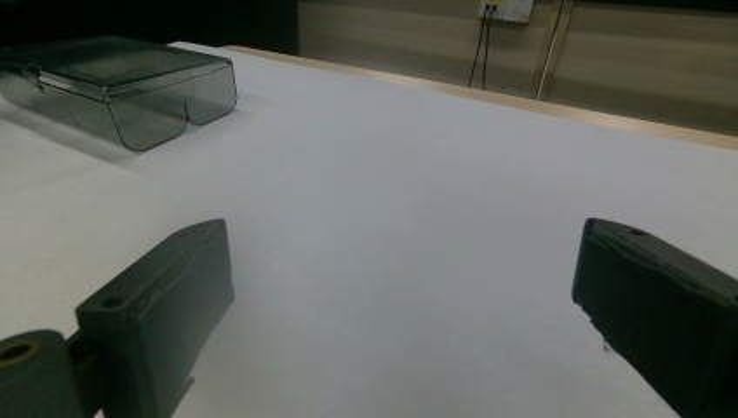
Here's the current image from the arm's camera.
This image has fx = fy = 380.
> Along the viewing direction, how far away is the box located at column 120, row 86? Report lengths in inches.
10.6 in.
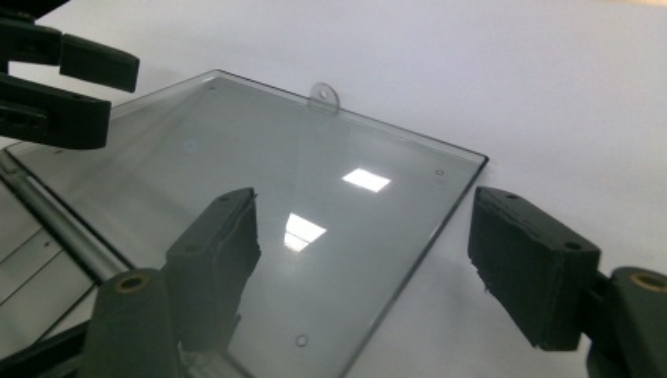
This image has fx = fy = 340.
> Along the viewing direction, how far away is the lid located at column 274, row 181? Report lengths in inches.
6.6 in.
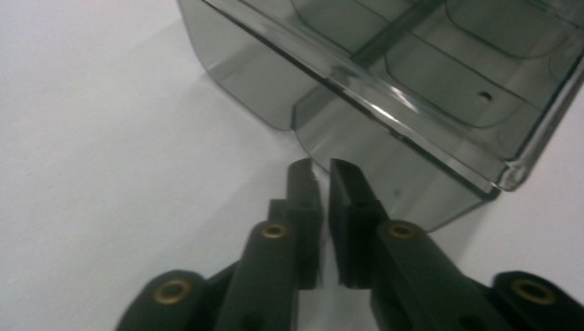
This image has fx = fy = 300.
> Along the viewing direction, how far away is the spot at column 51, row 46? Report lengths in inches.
5.9 in.
